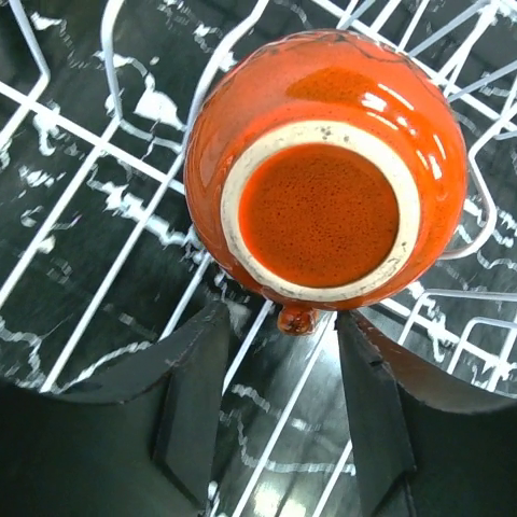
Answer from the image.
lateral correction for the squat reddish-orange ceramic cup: Right
